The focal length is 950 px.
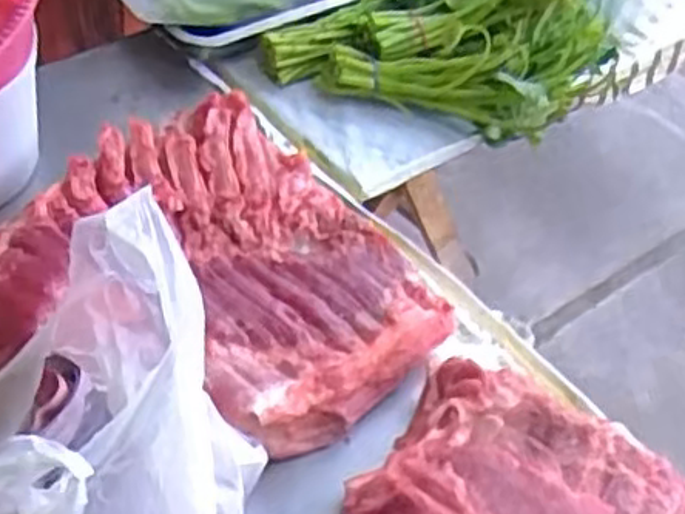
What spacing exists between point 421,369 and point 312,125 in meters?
0.327

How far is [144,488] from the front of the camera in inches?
22.79

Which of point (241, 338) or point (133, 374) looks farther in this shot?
point (241, 338)

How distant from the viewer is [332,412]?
0.732 metres

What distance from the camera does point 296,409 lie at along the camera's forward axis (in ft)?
2.326

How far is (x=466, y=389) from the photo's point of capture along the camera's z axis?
72.8 cm

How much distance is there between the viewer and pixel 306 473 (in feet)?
2.384

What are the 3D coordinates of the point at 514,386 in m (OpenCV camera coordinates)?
(0.131, 0.100, 0.738)

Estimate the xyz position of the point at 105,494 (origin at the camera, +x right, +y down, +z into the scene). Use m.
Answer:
(-0.147, 0.148, 0.570)

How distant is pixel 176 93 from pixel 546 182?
1329mm

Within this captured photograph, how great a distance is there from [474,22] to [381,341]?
43.7 cm

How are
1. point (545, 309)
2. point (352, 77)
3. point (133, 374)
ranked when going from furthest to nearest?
point (545, 309) > point (352, 77) > point (133, 374)

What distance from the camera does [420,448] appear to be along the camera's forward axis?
2.296ft

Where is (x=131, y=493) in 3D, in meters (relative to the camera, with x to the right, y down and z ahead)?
(-0.132, 0.148, 0.576)

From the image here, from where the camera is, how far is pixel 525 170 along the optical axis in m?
2.215

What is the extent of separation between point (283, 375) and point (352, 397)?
0.186 feet

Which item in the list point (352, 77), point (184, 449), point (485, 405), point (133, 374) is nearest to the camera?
point (184, 449)

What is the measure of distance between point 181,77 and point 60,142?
156 mm

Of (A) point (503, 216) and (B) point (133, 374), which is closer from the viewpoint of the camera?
(B) point (133, 374)

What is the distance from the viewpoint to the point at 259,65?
1036mm

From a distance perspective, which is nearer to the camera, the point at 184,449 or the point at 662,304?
the point at 184,449

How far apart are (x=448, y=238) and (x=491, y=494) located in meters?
0.884

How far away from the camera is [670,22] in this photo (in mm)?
1254
